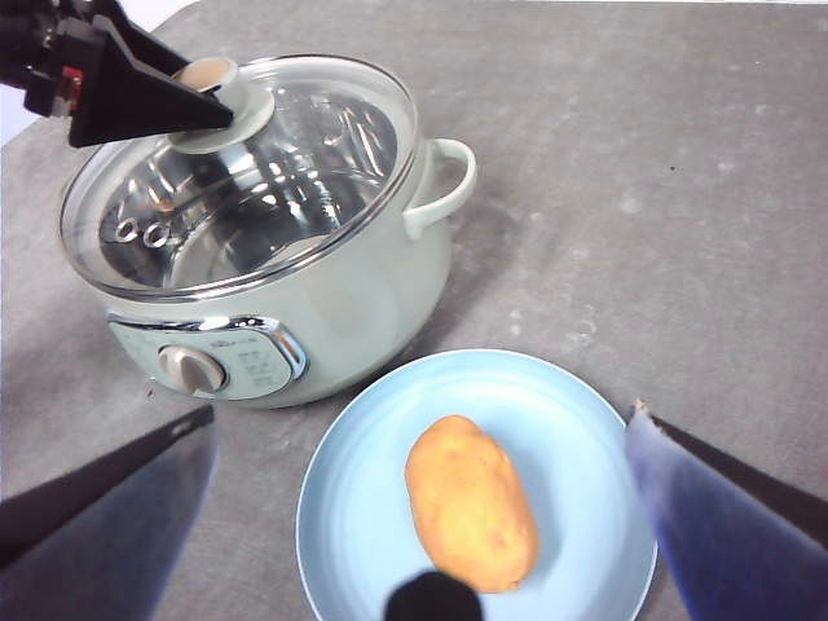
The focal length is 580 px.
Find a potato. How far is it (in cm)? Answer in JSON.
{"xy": [475, 527], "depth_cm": 28.6}
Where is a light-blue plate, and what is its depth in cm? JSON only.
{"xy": [559, 432], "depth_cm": 36.3}
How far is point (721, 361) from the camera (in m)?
0.376
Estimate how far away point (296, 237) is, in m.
0.486
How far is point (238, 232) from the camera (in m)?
0.481
